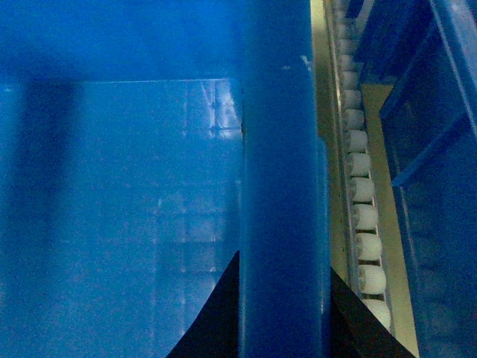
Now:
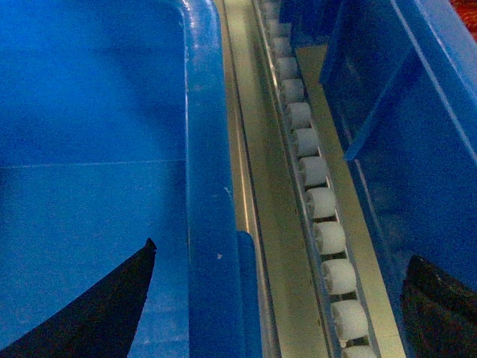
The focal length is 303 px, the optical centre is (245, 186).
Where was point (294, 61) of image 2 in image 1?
[359, 94]
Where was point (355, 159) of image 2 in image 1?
[401, 186]
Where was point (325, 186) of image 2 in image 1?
[371, 204]
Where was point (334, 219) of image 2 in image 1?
[374, 233]
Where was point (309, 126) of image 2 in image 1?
[364, 152]
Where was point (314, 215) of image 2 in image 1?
[357, 226]
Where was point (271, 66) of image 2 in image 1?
[338, 94]
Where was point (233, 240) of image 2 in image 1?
moved
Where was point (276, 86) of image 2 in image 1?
[339, 112]
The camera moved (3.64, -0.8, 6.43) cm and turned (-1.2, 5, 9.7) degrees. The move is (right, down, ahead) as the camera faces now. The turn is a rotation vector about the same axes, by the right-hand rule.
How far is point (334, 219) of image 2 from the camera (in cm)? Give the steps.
In image 1: (374, 233)
Lens distortion: small
Corrected for the turn = (374, 233) rotated by (1.2, -5, -9.7) degrees = (349, 206)
Disparity in x = 349 - 334 = 15 px
Pixels from centre = 349 - 245 = 104 px
Depth = (focal length · move right - pixels from centre · move ahead) / disparity = (303 · 3.64 - 104 · 6.43) / 15 = (1102.92 - 668.72) / 15 = 434.2 / 15 = 28.9 cm
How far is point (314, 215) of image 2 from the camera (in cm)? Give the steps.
In image 1: (357, 226)
Lens distortion: small
Corrected for the turn = (357, 226) rotated by (1.2, -5, -9.7) degrees = (332, 202)
Disparity in x = 332 - 314 = 18 px
Pixels from centre = 332 - 245 = 87 px
Depth = (focal length · move right - pixels from centre · move ahead) / disparity = (303 · 3.64 - 87 · 6.43) / 18 = (1102.92 - 559.41) / 18 = 543.51 / 18 = 30.2 cm
